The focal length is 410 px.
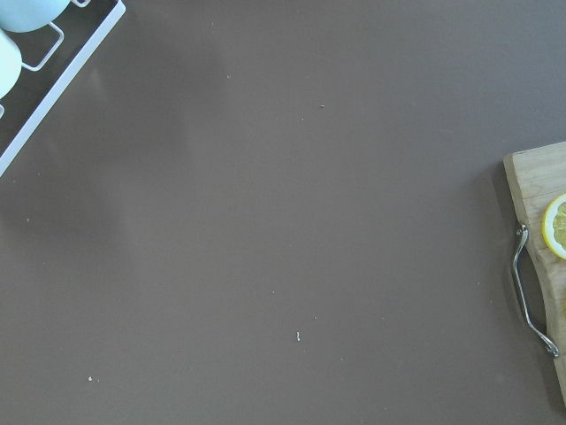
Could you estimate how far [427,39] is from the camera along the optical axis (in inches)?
14.79

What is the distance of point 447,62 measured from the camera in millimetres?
374

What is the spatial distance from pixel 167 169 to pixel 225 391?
7.97 inches

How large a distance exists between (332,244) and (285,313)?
0.07 metres

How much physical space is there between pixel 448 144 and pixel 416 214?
0.07 m

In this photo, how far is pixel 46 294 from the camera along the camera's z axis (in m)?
0.36

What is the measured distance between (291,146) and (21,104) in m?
0.25

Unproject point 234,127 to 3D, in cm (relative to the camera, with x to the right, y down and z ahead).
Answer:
(-4.4, -7.9, 37.2)

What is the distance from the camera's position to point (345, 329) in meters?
0.36

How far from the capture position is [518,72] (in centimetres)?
37.4

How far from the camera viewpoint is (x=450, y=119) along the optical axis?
14.62 inches

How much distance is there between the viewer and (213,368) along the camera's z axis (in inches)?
14.15

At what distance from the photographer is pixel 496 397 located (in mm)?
356

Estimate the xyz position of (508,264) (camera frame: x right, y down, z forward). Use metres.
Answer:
(0.199, 0.044, 0.363)

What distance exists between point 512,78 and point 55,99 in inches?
16.39

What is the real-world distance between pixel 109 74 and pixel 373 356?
0.35 m

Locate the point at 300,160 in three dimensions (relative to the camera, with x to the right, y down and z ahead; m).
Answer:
(0.015, -0.049, 0.370)

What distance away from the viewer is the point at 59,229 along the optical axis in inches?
14.47
